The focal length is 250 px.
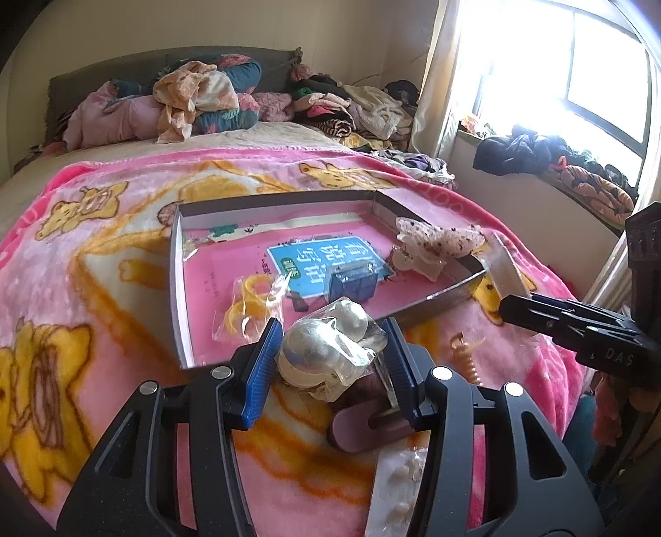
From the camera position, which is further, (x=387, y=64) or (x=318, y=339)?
(x=387, y=64)

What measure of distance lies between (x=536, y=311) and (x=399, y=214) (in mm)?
269

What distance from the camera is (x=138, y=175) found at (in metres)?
0.399

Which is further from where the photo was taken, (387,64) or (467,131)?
(387,64)

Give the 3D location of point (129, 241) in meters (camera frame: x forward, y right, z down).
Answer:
(0.241, -0.245, -0.027)

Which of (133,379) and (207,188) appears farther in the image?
(207,188)

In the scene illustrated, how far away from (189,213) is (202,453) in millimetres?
291

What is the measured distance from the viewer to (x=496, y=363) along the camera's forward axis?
197 mm

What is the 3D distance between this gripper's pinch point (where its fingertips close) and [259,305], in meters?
0.078

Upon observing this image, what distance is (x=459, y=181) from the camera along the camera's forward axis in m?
1.645

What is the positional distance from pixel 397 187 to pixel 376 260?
0.340 metres

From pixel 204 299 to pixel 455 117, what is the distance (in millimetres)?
2011

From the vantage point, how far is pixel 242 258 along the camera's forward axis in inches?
10.05

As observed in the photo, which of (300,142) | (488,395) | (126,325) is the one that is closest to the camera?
(488,395)

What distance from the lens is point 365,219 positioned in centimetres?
38.5

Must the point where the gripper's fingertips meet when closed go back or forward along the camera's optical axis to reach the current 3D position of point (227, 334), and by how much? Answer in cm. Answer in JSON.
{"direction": "forward", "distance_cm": 3.1}

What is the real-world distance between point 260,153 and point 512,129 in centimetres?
172.1

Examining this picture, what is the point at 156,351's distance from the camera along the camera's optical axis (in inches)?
5.88

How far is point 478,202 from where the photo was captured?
1521 millimetres

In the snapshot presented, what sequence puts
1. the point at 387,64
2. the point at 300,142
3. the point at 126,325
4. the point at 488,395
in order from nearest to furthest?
the point at 488,395 < the point at 126,325 < the point at 300,142 < the point at 387,64

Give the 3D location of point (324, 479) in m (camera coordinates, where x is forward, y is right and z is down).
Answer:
(0.110, -0.003, 0.128)

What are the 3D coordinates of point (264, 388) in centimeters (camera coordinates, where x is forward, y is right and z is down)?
(8.4, -2.4, 4.6)

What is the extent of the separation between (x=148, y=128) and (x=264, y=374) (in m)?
1.216

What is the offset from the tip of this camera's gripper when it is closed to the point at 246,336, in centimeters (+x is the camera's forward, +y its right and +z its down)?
(3.2, -5.7, 1.6)

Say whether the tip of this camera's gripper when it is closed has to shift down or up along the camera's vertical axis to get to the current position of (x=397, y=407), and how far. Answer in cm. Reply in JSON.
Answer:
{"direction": "down", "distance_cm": 5.5}

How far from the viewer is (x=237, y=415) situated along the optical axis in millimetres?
61

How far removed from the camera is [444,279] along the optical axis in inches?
11.22
